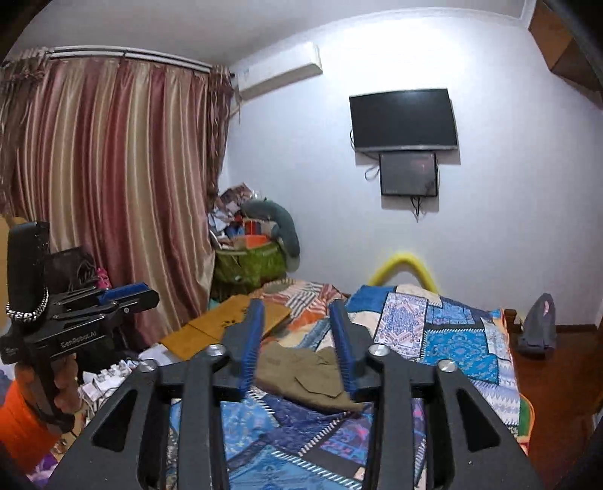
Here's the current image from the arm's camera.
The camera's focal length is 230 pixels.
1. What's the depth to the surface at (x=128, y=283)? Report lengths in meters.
1.347 m, roughly.
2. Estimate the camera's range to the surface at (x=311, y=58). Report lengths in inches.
The depth is 54.2 in.
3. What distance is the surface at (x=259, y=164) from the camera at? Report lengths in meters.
Its depth is about 2.067 m.
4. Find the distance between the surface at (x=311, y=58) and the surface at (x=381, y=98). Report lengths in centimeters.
That's roughly 66.3 cm.
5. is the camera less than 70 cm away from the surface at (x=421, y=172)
no
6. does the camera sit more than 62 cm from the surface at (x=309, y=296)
yes
